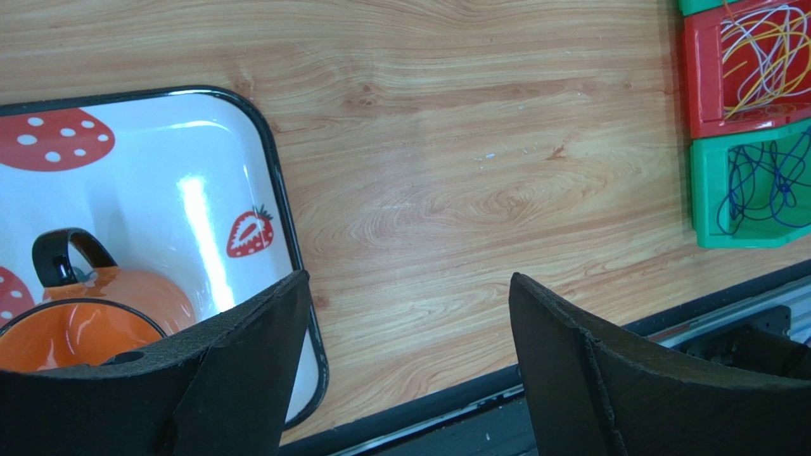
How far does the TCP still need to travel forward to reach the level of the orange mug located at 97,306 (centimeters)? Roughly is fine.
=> 2 cm
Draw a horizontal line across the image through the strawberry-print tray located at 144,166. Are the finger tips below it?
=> yes
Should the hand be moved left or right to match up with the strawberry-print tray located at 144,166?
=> left
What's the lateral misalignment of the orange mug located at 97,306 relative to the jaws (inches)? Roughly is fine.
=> left 6 in
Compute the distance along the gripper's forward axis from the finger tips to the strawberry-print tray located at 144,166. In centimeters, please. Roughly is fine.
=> 13 cm
